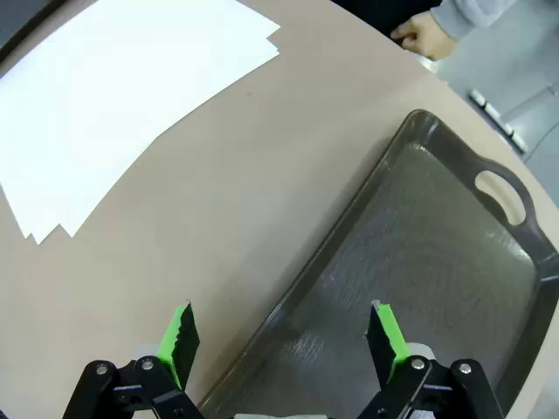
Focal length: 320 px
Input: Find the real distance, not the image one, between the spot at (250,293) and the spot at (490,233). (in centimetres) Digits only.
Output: 25.7
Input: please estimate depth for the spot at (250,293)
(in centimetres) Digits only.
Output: 24.8
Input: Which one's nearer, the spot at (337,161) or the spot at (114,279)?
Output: spot at (114,279)
